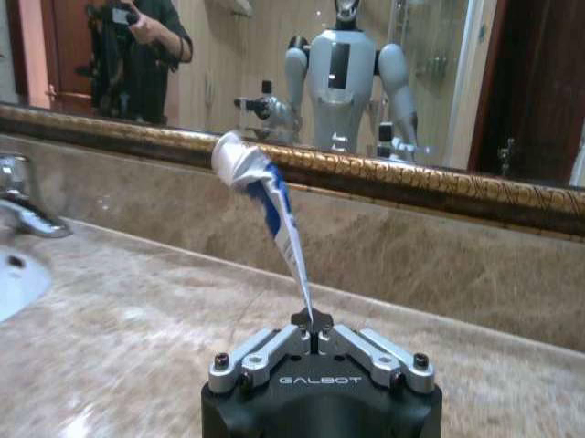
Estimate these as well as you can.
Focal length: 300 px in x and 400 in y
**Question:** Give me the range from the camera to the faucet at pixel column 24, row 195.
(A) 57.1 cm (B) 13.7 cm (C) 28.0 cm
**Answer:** A

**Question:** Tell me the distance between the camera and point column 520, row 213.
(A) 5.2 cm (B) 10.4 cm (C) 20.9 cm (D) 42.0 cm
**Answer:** D

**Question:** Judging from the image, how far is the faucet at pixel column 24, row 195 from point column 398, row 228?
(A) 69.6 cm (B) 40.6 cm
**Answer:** A

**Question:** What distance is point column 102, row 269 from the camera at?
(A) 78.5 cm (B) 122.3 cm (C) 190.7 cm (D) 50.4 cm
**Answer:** D

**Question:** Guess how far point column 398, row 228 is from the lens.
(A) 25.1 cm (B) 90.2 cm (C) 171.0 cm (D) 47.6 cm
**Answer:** D

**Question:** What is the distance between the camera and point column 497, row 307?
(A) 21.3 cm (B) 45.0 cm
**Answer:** B

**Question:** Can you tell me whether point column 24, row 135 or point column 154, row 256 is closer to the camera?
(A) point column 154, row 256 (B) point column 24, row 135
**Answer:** A

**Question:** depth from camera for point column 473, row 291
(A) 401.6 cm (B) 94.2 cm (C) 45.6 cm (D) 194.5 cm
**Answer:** C

